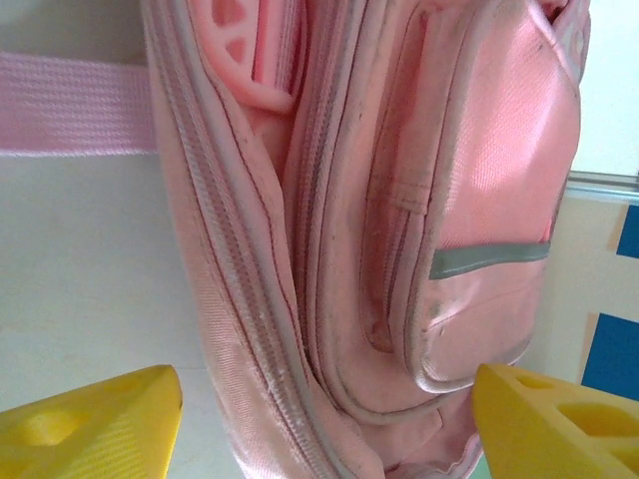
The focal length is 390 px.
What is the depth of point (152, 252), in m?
0.134
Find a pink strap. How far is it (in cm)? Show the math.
Position in the image: (63, 107)
Edge pixels: (78, 61), (78, 155)
Span in the image = 155 − 61 = 94 px
True span ≈ 2.5 cm
Distance = focal length × true span ÷ span in the image = 390 × 2.5 ÷ 94 = 10.4 cm
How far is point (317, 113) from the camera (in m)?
0.117
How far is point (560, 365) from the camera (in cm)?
68.5
